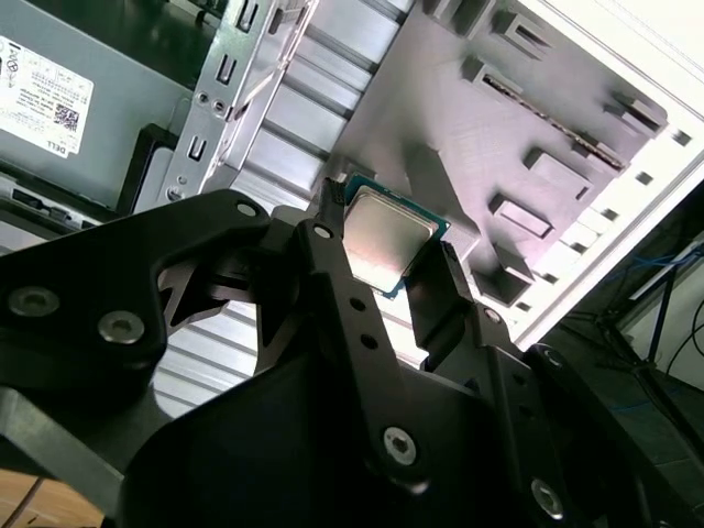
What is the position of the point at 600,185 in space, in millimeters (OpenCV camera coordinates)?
(213, -65, 369)

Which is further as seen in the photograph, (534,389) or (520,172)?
(520,172)

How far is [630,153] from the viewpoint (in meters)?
0.355

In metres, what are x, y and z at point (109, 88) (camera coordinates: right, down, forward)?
(-0.108, -0.078, 0.193)

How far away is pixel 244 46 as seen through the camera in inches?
6.69

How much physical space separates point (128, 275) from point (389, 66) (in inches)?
11.82

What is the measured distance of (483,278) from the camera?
16.27 inches

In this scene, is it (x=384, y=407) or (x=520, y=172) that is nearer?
(x=384, y=407)

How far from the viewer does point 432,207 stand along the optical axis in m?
0.262

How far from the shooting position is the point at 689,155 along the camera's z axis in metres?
0.362

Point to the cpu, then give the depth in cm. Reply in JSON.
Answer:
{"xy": [380, 231], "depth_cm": 14.8}

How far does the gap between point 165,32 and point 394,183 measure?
0.671 ft

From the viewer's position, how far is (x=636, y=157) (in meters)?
0.363

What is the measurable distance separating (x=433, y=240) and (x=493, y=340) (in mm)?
47

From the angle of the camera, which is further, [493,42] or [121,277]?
[493,42]

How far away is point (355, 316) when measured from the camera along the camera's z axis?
8.6 cm

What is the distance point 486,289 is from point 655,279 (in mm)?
996

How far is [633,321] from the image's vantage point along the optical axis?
133.9 cm
